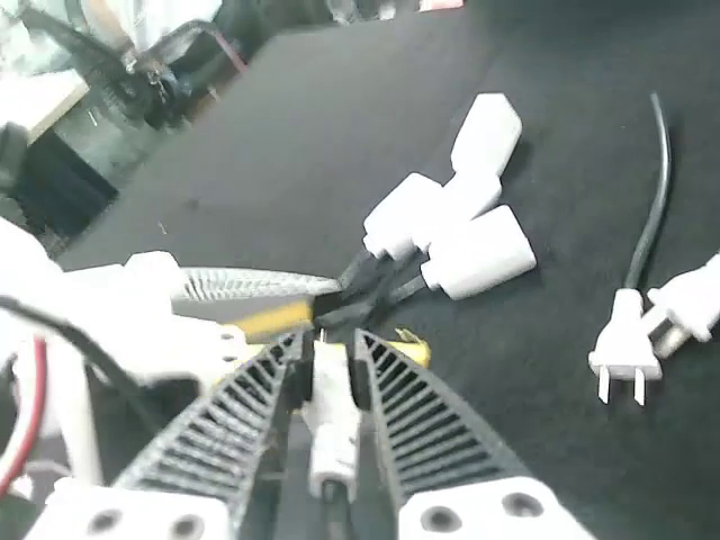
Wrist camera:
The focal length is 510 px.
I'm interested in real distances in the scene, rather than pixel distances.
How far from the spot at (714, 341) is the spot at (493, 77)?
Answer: Approx. 8.8 in
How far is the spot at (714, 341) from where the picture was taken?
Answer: Approx. 7.6 in
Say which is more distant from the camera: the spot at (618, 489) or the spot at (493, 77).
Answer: The spot at (493, 77)
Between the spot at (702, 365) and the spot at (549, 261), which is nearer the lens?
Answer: The spot at (702, 365)
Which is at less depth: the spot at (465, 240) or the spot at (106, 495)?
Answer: The spot at (106, 495)
